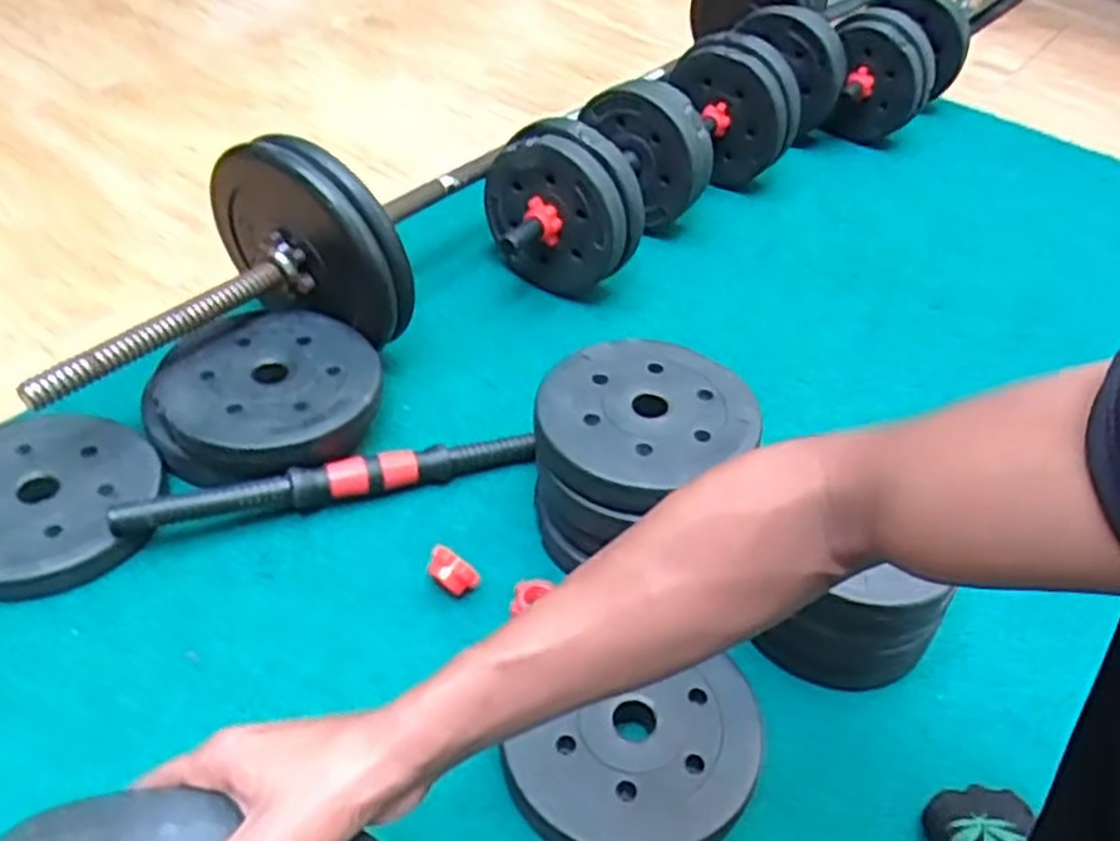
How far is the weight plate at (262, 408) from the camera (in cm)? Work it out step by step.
Edges: (141, 418), (383, 367)
True size ≈ 22.2 cm
Size in the image = √((383 - 141)² + (418 - 367)²) = 247 px
Focal length ≈ 870 px
Distance from the camera = focal length · true size / size in the image = 870 · 22.2 / 247 = 78.2 cm
